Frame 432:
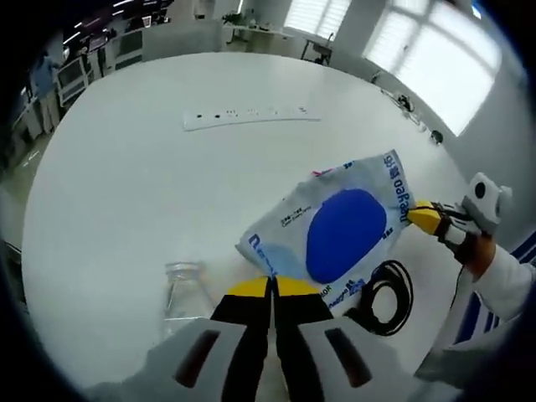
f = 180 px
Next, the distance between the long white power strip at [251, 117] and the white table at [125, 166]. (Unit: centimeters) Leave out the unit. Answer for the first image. 23.8
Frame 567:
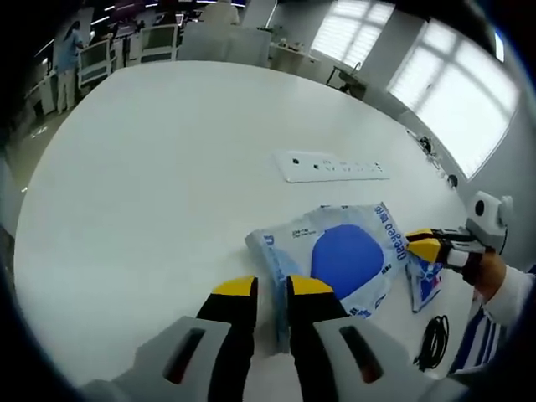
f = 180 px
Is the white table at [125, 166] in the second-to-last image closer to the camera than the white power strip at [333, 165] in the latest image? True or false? true
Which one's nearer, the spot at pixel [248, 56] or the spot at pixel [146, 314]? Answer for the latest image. spot at pixel [146, 314]
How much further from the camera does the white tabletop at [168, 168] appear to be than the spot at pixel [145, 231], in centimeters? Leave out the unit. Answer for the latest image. 4.7
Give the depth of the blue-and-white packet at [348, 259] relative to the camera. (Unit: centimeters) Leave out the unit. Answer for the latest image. 16.6
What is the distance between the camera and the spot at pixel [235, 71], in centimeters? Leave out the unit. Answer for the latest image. 45.6
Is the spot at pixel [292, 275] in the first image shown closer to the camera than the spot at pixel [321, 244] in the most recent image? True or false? true
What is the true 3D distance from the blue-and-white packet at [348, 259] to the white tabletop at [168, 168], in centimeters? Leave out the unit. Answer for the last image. 22.3
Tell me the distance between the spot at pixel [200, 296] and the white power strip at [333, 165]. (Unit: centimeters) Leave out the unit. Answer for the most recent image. 26.4
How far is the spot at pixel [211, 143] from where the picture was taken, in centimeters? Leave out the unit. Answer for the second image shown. 22.1
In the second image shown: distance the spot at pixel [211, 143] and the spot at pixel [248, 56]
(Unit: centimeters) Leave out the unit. 78.5
